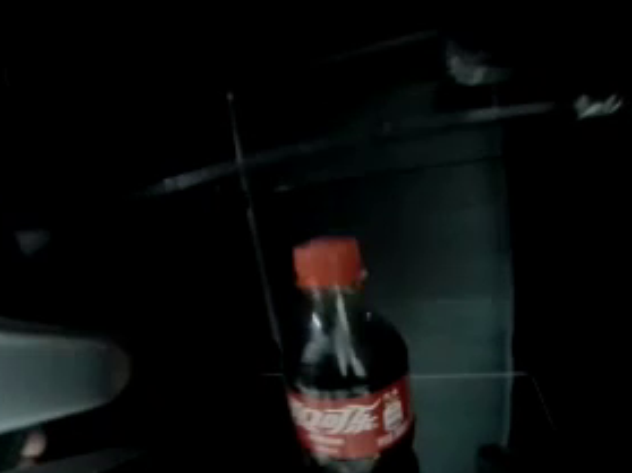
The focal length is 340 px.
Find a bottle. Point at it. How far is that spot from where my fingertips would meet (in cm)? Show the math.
Where the fingertips would meet: at (308, 444), depth: about 10.7 cm
Bottle: at (352, 408), depth: about 14.3 cm
Ahead = object depth - fingertip depth = 14.3 - 10.7 = 3.6 cm
Right of the fingertips: about 1.7 cm
Down from the fingertips: about 0.1 cm
Straight-line distance = sqrt(ahead^2 + right^2 + down^2) = sqrt(3.6^2 + 1.7^2 + 0.1^2) = 4.0 cm
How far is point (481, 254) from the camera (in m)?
0.309
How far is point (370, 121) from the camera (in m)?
0.315
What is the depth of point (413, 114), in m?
0.295
